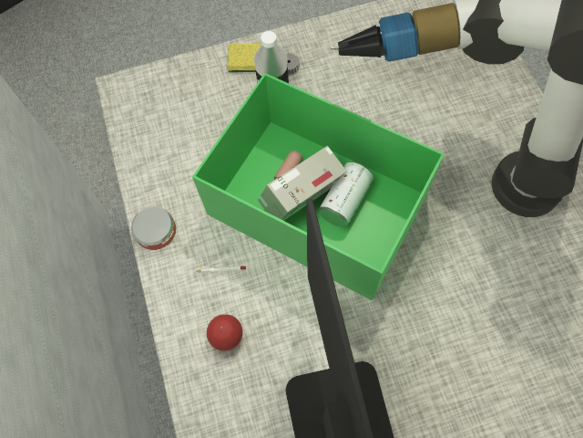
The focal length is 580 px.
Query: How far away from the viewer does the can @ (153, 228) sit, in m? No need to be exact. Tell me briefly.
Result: About 1.16 meters from the camera.
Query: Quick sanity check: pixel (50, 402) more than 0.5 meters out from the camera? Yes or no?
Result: yes
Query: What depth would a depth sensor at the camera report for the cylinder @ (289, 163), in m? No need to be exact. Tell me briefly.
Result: Close to 1.21 meters.
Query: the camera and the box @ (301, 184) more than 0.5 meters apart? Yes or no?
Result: yes
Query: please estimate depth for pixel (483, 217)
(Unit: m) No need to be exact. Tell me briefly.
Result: Maybe 1.18 meters.
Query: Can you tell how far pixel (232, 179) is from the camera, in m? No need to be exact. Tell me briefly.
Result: I'd say 1.23 meters.
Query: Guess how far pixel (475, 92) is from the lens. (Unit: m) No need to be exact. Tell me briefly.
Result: The camera is 1.30 meters from pixel (475, 92).
